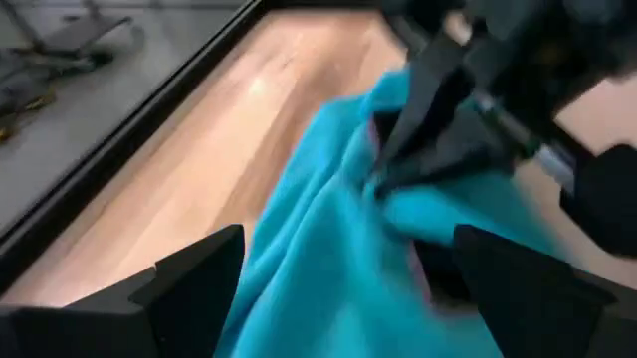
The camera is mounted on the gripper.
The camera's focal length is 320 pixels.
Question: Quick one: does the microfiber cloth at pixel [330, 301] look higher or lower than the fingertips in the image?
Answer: lower

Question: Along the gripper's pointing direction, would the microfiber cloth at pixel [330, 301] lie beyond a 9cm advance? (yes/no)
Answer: no

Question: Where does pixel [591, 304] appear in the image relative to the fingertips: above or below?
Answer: below

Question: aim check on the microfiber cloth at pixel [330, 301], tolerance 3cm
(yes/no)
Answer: no

